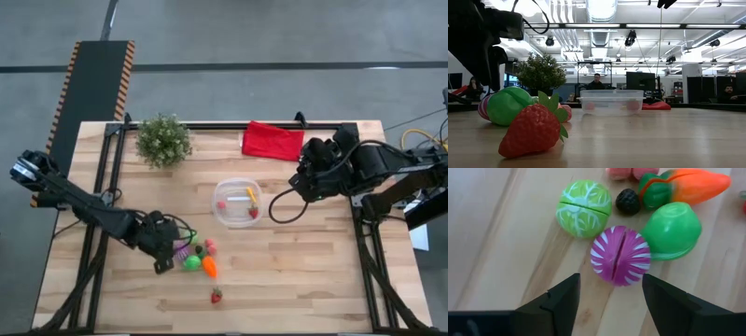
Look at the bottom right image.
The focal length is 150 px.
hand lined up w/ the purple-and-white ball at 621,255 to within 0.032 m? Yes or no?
Yes

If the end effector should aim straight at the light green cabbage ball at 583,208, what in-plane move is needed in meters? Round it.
0.02 m to the left, 0.05 m up

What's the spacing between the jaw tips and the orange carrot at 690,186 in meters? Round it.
0.12 m

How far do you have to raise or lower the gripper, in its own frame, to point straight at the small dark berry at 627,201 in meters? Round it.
0.05 m up

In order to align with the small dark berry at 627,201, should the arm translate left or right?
Right

